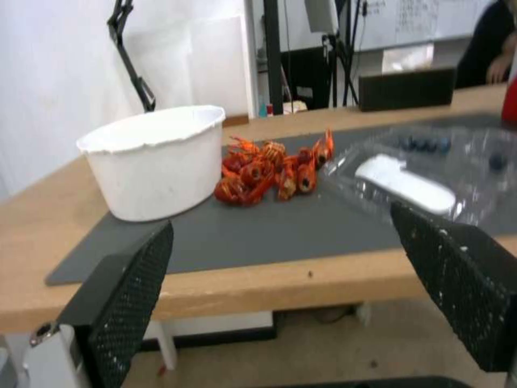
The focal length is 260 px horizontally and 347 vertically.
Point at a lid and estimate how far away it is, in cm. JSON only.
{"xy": [404, 181], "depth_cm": 32.2}
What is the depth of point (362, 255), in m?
0.27
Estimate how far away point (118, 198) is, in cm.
36.2
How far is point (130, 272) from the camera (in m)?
0.09
